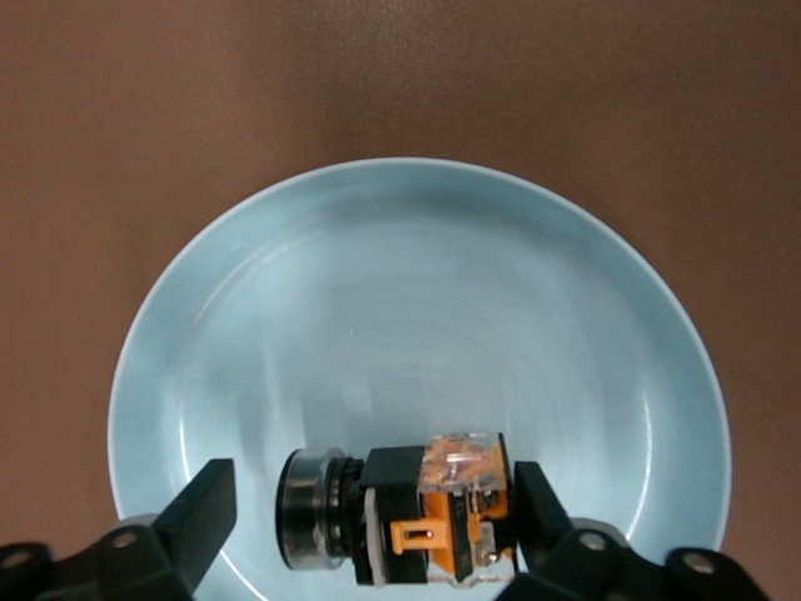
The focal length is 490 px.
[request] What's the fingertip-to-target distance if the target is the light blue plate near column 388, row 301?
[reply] Around 6.5 cm, I'd say.
